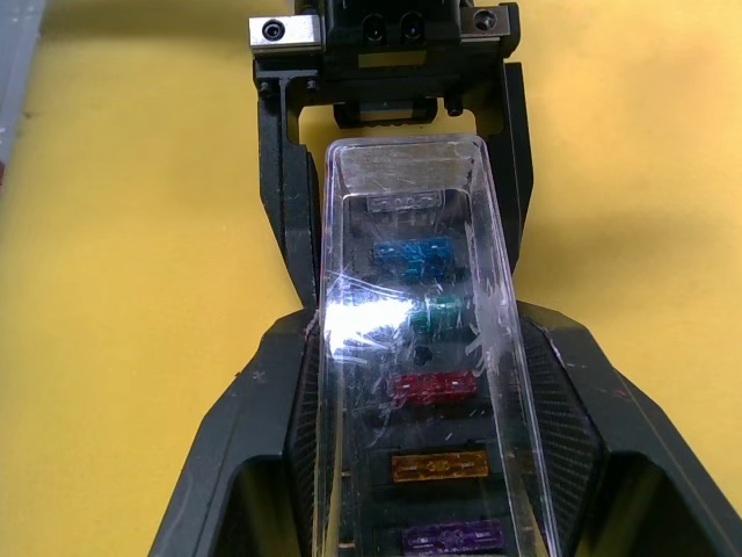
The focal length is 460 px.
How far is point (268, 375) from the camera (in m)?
0.070
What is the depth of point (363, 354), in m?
0.088
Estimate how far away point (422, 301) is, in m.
0.094
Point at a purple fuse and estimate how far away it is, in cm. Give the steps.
Pixel: (452, 539)
Edges: (402, 542), (504, 534)
Size in the image = sqrt((504 - 402)**2 + (542 - 534)**2) = 102 px
True size ~ 1.7 cm
Depth = focal length * true size / size in the image = 460 * 1.7 / 102 = 7.7 cm
